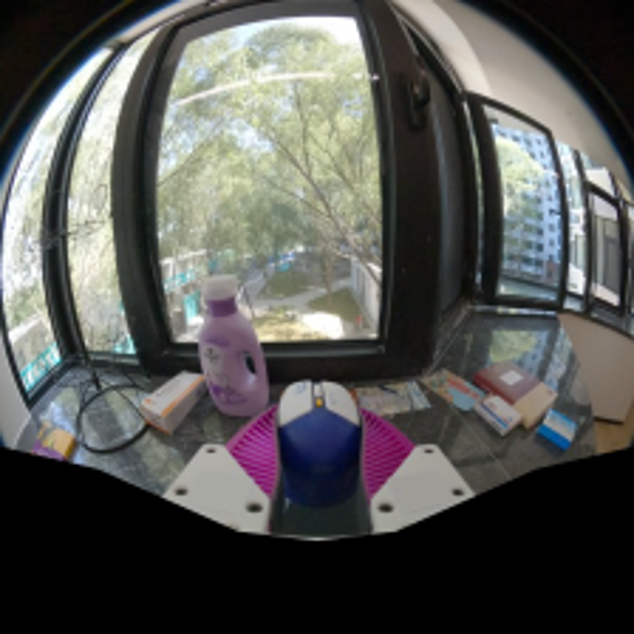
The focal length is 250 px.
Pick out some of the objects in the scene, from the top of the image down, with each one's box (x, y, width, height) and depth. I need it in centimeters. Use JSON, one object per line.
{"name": "purple detergent bottle", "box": [198, 275, 71, 141], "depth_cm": 39.3}
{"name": "white small box", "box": [142, 371, 65, 62], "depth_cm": 40.2}
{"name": "printed paper", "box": [425, 371, 59, 39], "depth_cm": 51.1}
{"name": "printed paper", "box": [354, 382, 76, 34], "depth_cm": 49.5}
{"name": "white small box", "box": [476, 396, 45, 40], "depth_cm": 37.6}

